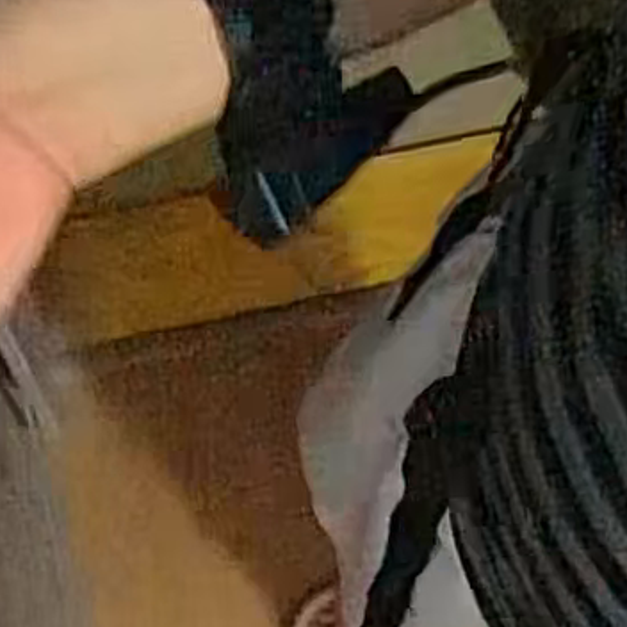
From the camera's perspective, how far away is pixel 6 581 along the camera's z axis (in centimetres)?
120.6

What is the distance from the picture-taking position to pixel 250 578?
1.28 meters

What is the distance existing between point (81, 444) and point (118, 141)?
91.2 cm

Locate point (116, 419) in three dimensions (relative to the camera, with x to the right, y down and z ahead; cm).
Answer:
(-21.5, 11.5, 122.9)

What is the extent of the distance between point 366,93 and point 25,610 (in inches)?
38.51

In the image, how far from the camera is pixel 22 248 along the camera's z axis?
0.35m

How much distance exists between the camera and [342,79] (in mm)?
382

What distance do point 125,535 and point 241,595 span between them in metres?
0.15

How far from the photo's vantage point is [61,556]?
4.018ft

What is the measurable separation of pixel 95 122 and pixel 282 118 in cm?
7.0

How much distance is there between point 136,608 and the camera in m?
1.25

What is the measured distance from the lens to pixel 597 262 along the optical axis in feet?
0.96

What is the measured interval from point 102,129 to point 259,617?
1.03 metres

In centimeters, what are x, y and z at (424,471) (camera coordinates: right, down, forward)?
(4.3, 6.2, 44.7)

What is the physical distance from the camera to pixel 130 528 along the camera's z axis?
1.24 metres

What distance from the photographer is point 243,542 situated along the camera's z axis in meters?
1.28

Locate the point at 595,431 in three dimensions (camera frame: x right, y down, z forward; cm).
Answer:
(7.6, 3.2, 31.3)

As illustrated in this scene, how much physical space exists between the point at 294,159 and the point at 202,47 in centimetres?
5.9
